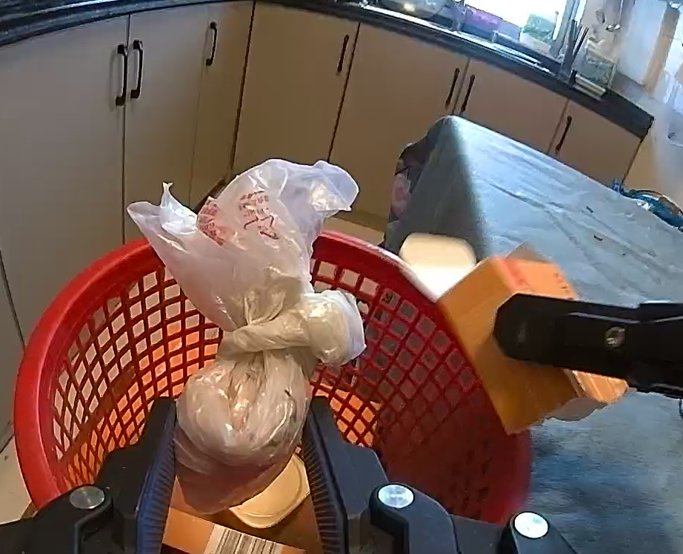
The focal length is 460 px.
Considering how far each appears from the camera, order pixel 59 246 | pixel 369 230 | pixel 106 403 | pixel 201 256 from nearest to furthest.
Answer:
pixel 201 256 → pixel 106 403 → pixel 59 246 → pixel 369 230

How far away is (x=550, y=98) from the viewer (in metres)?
1.360

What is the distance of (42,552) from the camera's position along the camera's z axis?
0.050 m

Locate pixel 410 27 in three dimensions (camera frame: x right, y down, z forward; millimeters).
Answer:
(264, -807, 1323)

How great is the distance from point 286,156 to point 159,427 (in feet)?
5.351

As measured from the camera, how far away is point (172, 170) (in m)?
1.174

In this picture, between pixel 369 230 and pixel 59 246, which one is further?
pixel 369 230

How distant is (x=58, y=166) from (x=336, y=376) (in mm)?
666

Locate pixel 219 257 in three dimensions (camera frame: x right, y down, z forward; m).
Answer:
(-0.032, -0.005, 0.118)

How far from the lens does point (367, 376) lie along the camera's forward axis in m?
0.259

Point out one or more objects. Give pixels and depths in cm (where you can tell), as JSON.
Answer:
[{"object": "pale lid", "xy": [271, 499]}, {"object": "knotted clear plastic bag", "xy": [252, 347]}, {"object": "barcoded box", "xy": [237, 549]}, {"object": "carton", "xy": [482, 342], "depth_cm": 13.6}, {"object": "red mesh basket", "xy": [437, 405]}]

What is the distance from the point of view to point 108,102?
742mm

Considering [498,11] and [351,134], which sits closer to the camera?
[351,134]

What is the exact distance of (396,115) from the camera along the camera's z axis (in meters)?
1.487

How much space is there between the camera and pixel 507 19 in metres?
1.719

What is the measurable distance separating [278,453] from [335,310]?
0.132 ft

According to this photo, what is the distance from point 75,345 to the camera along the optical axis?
168mm

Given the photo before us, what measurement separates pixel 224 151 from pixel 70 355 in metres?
1.525
